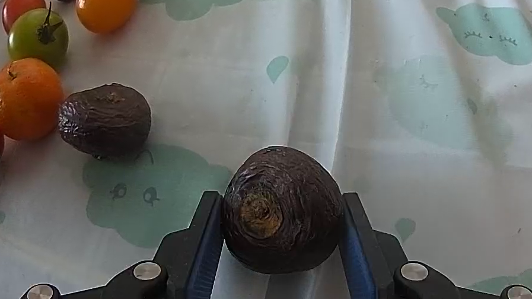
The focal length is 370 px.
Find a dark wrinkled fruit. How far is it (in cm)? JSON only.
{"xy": [282, 212], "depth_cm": 10.2}
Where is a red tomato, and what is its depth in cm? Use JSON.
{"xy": [25, 0], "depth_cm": 18.3}
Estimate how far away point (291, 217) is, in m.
0.10
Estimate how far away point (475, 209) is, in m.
0.12
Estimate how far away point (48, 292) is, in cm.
6.4
